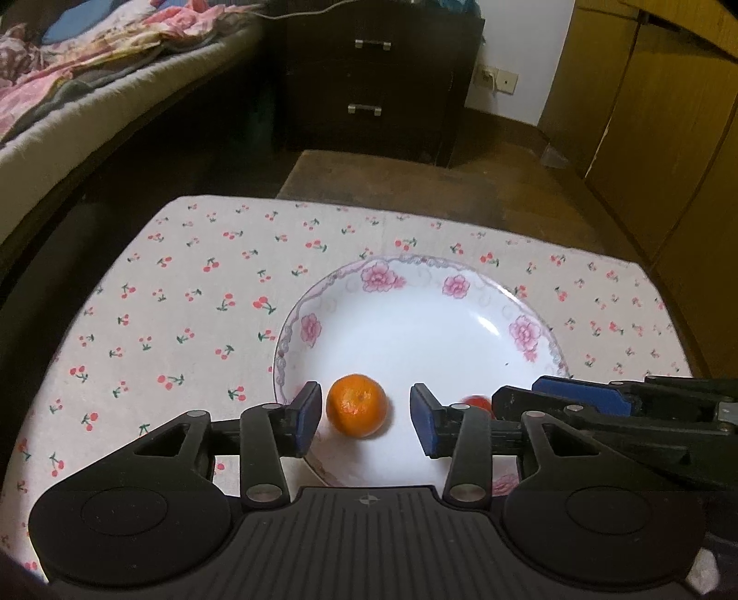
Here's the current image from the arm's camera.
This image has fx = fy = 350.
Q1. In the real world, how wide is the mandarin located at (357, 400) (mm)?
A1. It's about 34 millimeters across.

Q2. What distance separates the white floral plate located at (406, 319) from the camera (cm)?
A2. Its depth is about 24.7 centimeters.

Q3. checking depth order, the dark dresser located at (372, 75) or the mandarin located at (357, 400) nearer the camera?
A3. Going with the mandarin.

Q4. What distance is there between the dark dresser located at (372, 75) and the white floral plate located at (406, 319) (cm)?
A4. The distance is about 82.6 centimeters.

